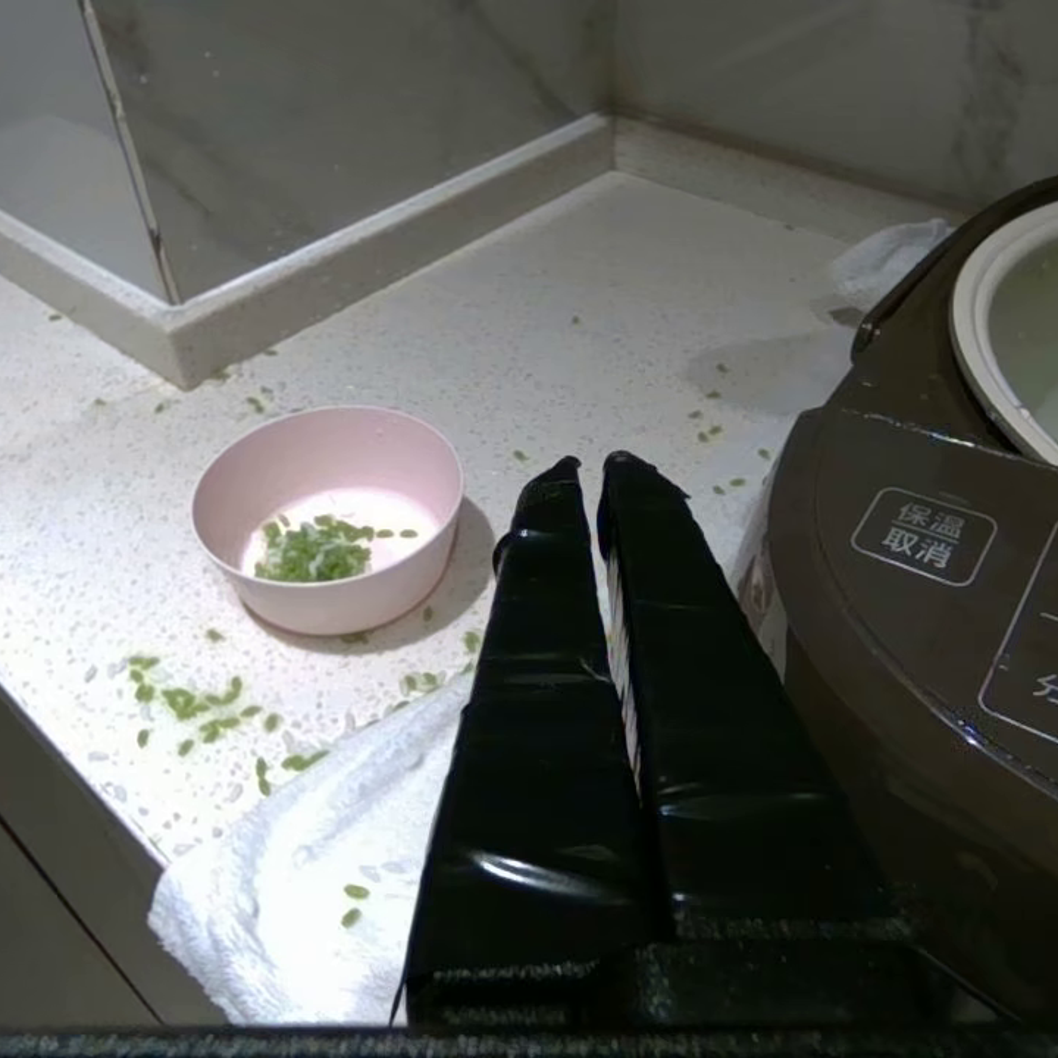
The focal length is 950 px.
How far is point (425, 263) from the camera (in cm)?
64.4
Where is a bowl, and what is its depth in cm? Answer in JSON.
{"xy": [360, 465], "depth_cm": 46.2}
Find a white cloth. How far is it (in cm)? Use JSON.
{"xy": [296, 967], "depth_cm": 30.0}
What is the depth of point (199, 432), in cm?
51.5
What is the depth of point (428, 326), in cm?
59.0
